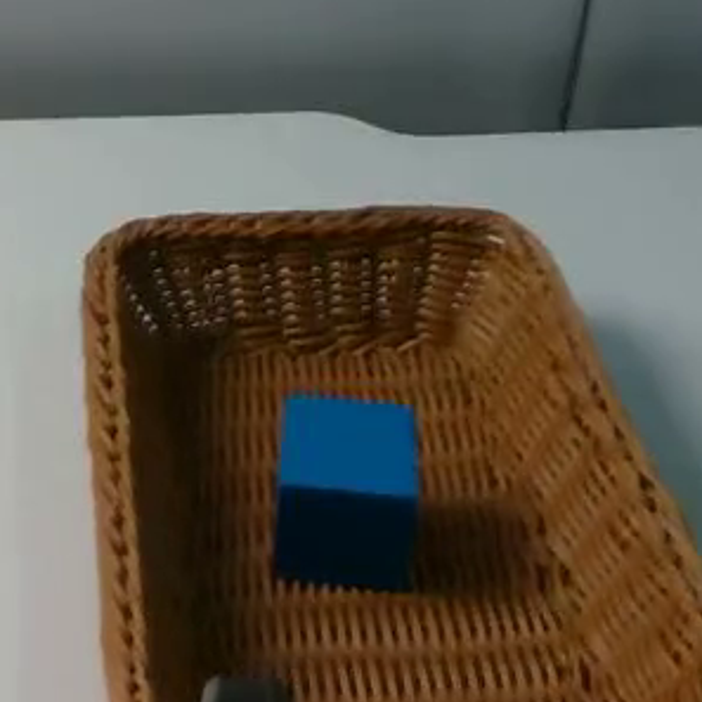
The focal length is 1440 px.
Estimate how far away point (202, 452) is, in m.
0.599
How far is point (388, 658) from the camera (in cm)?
52.1
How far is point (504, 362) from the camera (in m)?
0.618
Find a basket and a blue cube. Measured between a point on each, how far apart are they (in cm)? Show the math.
Basket: pixel (138, 542), depth ≈ 48.9 cm
Blue cube: pixel (348, 488), depth ≈ 50.9 cm
Gap across the image ≈ 7.5 cm
Depth gap = 50.9 − 48.9 = 2.0 cm
Total distance = √(gap across the image² + depth gap²) = √(7.5² + 2.0²) = 7.8 cm
